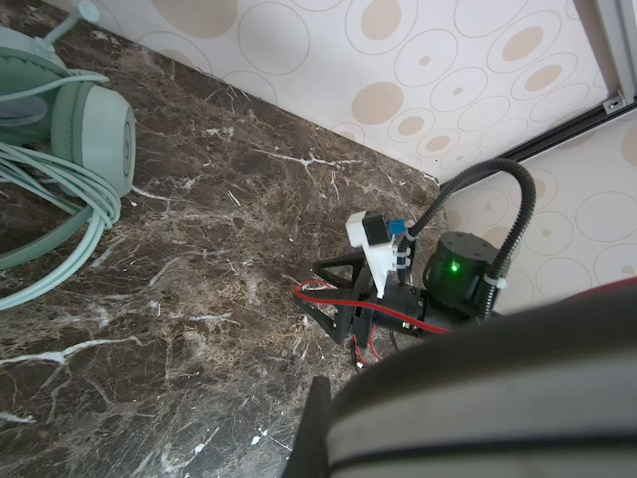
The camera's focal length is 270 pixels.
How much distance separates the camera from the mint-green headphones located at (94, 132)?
Depth: 0.240 metres.
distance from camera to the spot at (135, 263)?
Depth: 0.312 metres.
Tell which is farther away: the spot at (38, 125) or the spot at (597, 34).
The farther one is the spot at (597, 34).
